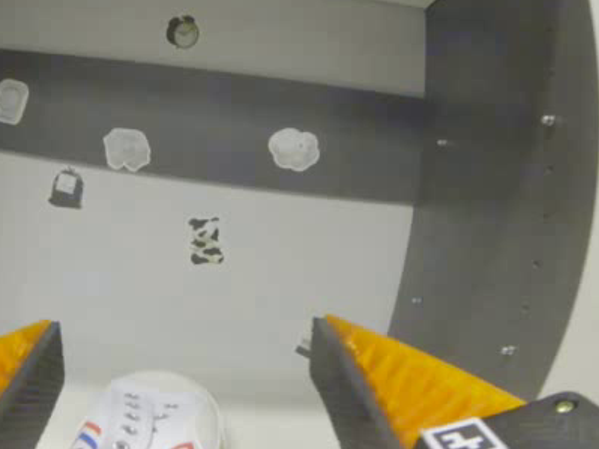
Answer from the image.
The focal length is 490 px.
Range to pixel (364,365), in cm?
I'd say 13.4 centimeters.
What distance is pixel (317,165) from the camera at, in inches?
It's roughly 18.7 inches from the lens.
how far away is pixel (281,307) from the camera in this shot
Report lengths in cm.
Estimated at 49.1 centimeters.
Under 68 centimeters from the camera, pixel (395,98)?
yes
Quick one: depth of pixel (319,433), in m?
Approximately 0.365 meters.
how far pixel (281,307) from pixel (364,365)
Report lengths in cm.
roughly 36.3 centimeters
